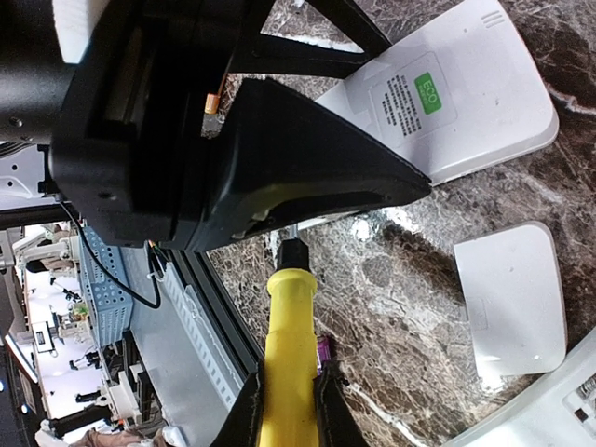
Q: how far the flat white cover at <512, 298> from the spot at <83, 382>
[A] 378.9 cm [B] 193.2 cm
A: [A]
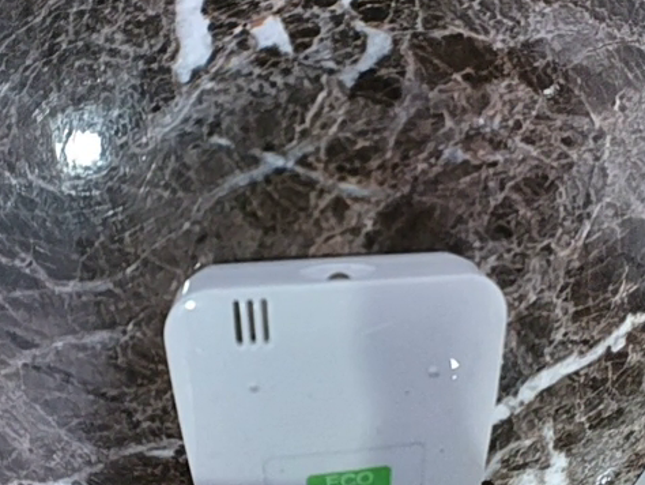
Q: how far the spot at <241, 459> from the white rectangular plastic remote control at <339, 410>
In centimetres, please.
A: 1.9 cm
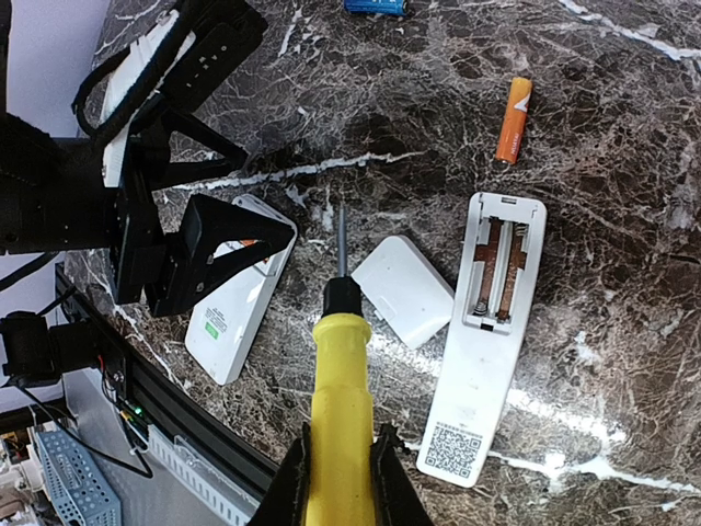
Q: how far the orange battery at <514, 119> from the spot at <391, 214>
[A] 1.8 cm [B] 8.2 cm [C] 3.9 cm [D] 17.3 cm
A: [B]
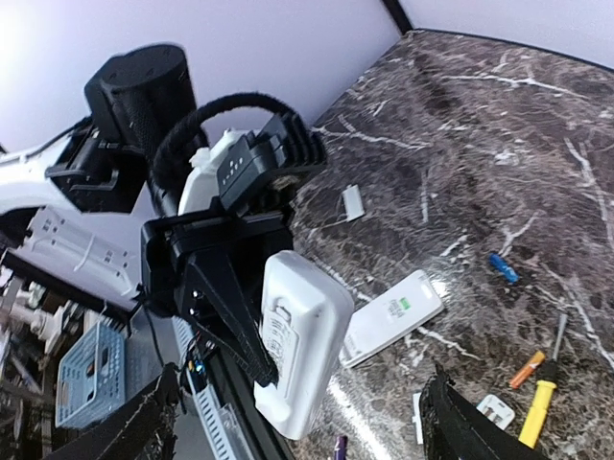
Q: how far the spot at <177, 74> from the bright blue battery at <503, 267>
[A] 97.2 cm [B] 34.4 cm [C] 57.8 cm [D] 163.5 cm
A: [B]
